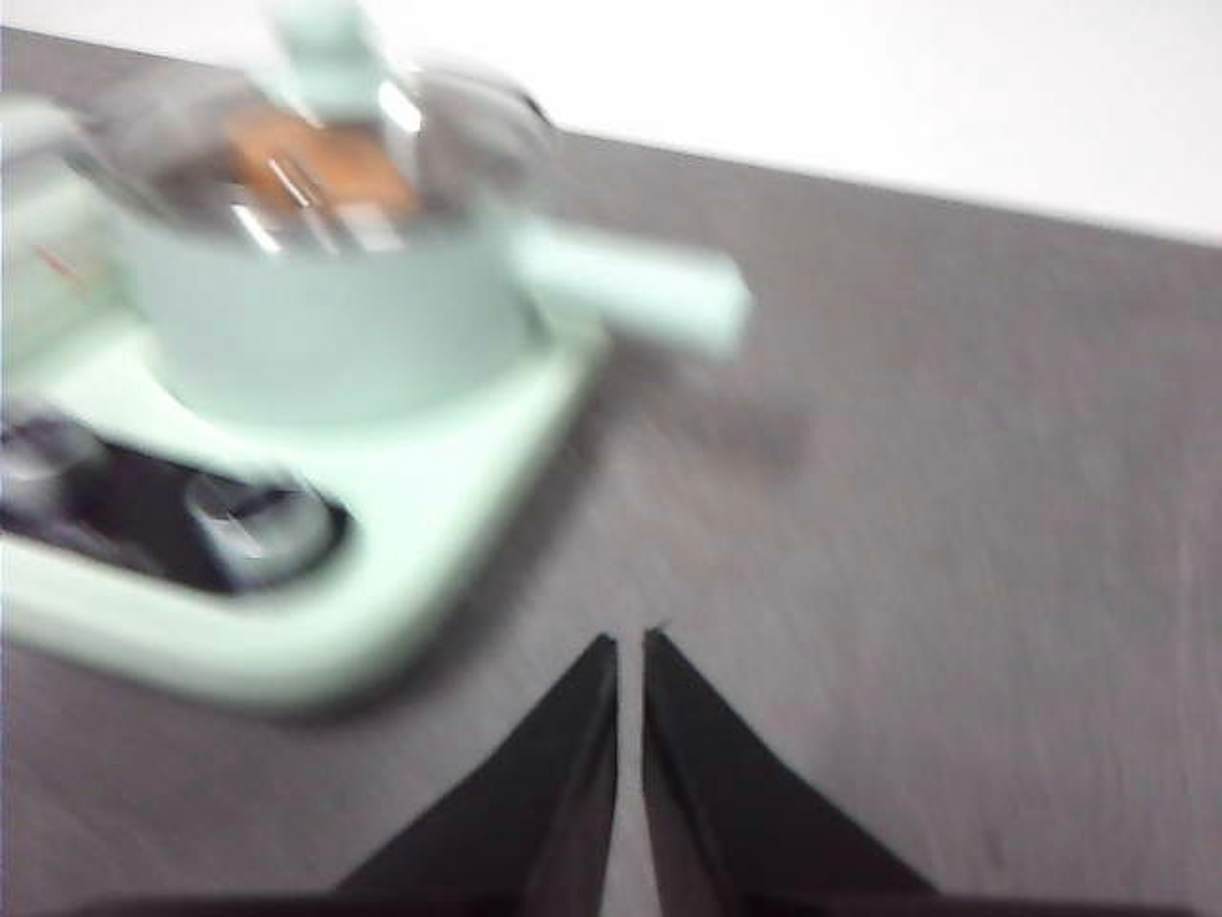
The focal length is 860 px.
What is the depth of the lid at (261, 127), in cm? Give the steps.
Real size ≈ 15.6 cm
Edges: (91, 132), (545, 119)
Size in the image = √((545 - 91)² + (132 - 119)²) = 454 px
Depth = focal length × real size / size in the image = 860 × 15.6 / 454 = 29.6 cm
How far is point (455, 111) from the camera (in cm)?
31.6
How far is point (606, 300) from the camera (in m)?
0.30
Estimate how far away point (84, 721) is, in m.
0.28
